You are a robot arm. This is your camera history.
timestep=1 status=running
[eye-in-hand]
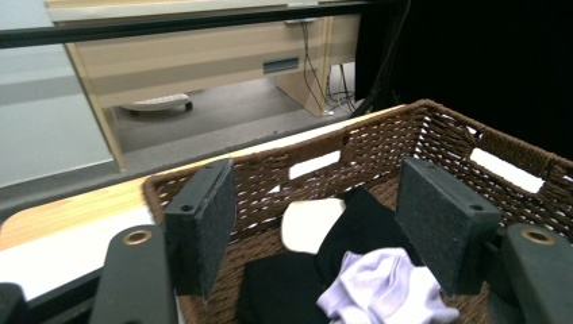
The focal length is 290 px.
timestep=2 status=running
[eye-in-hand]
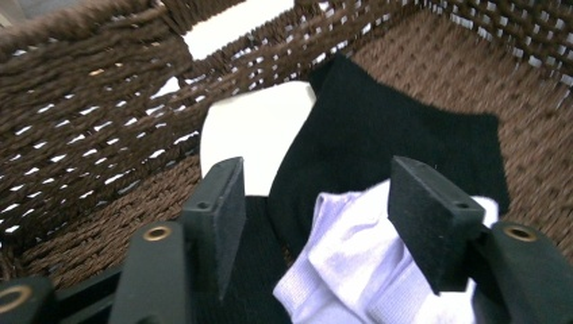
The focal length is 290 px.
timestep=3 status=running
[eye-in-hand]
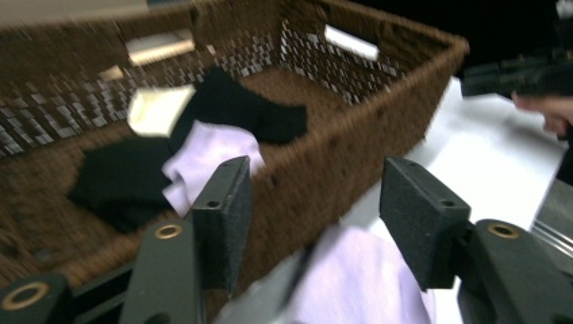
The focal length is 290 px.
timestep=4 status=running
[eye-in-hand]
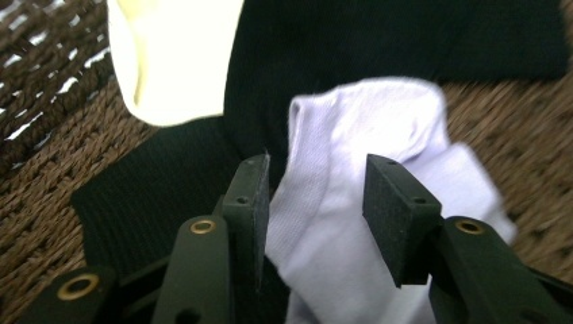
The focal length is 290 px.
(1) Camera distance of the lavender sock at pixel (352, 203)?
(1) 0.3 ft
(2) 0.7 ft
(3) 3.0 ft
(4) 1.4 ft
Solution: 1
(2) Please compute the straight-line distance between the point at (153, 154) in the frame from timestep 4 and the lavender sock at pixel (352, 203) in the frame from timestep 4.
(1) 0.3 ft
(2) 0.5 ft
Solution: 1
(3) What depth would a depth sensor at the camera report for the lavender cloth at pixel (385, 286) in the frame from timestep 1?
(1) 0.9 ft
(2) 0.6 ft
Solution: 1
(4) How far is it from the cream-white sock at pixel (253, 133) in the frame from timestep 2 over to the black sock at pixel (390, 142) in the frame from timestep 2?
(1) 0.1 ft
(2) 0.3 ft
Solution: 2
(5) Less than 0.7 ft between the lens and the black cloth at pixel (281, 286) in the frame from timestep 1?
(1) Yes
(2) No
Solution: 2
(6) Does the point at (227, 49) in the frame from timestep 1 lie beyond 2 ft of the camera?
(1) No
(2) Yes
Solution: 2
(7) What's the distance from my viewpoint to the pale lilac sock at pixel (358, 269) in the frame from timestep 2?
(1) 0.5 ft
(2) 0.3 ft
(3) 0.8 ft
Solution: 1
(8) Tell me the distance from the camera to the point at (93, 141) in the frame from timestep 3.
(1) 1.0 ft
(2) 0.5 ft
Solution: 1
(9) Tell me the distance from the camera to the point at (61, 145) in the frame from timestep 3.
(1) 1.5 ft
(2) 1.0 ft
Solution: 2
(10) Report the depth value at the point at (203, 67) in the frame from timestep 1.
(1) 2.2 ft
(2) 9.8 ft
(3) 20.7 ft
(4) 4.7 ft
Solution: 4
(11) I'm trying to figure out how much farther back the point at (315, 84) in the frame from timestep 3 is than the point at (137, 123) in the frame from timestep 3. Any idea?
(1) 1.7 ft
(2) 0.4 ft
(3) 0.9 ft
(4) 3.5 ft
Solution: 2
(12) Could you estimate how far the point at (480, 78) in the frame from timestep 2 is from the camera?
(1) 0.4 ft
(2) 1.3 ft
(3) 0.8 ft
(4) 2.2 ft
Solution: 3
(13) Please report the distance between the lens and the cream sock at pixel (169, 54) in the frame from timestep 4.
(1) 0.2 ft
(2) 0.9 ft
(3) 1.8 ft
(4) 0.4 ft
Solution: 4
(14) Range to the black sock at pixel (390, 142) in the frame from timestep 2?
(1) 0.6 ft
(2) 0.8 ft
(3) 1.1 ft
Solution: 1
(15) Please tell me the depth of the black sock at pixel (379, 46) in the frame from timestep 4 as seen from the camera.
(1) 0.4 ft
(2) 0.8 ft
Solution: 1
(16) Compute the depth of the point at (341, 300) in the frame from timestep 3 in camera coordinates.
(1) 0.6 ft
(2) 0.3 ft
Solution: 1
